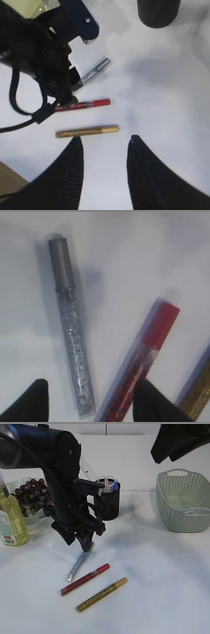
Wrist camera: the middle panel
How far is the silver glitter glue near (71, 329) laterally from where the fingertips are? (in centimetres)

left by 1.3 centimetres

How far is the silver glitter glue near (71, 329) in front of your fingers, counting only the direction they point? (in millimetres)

about 64 millimetres

